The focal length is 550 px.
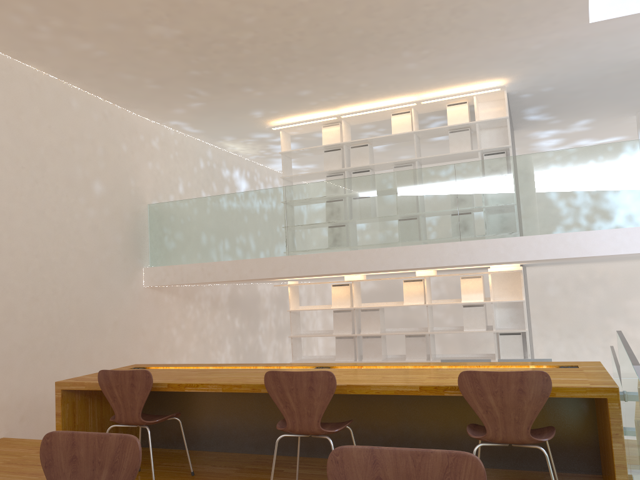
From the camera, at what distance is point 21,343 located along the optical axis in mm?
4925

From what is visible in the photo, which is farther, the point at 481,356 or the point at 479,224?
the point at 481,356

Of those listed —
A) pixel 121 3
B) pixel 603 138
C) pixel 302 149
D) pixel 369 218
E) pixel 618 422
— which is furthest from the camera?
pixel 603 138

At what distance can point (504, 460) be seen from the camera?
3193 millimetres

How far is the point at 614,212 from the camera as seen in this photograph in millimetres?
4854

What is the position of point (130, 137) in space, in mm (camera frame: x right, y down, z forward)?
(-2230, -1209, 6516)

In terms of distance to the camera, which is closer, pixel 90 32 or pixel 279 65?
pixel 90 32

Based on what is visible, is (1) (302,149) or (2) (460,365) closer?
(2) (460,365)

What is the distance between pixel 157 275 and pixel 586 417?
15.8 ft

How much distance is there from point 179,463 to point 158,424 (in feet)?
1.62

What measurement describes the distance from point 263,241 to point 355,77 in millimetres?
2019

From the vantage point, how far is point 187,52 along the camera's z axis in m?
5.22

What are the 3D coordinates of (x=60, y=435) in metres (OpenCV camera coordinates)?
(-0.81, 0.61, 1.74)

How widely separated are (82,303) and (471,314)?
13.9 ft

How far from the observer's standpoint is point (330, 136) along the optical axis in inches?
281

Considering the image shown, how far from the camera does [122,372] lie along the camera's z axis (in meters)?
3.18

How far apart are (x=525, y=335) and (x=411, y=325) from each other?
14.5 ft

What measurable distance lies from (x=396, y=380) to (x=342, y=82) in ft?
13.0

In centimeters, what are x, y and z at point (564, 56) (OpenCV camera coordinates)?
(248, -187, 564)

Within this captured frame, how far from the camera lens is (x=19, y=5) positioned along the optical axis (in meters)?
4.30

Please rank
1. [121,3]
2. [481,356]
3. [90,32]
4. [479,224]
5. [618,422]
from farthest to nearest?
[481,356] > [479,224] > [90,32] > [121,3] > [618,422]

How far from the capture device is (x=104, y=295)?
233 inches

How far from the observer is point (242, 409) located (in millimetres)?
3824
